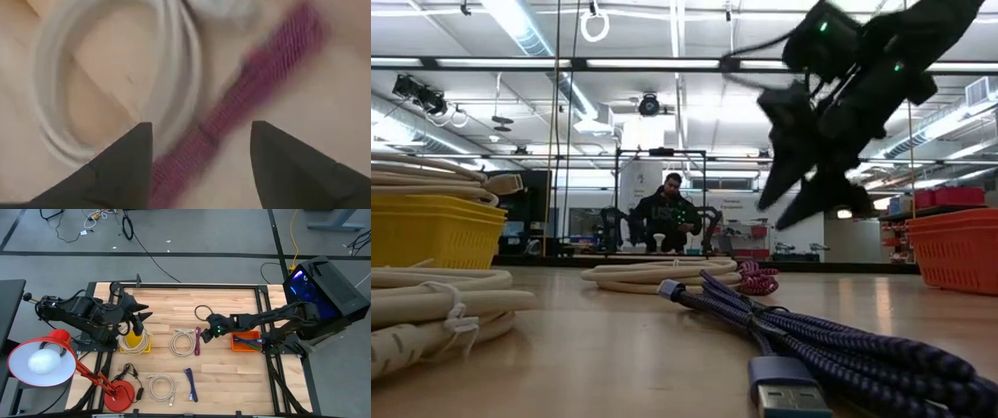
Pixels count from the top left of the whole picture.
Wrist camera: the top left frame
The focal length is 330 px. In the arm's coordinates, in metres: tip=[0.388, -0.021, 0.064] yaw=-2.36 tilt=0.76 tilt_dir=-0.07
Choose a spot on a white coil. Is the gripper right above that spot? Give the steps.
White coil: at (145, 55)
Going straight down, the gripper lands at: (268, 136)
Error right in the image ≈ -0.077 m
Error up in the image ≈ 0.053 m
Image right, in the arm's axes = (cos(yaw), sin(yaw)) = (cos(-2.36), sin(-2.36)) = (-0.710, -0.704)
Image up, in the arm's axes = (-sin(yaw), cos(yaw)) = (0.704, -0.710)
Move = error right · image right + error up · image up = -0.077 · (-0.710, -0.704) + 0.053 · (0.704, -0.710) = (0.092, 0.017) m
Target = tip + move = (0.388, -0.021) + (0.092, 0.017) = (0.480, -0.004) m
Length of the move = √(0.092² + 0.017²) = 0.094 m
Lined up (within 0.02 m)? 0.094 ≥ 0.02, so no
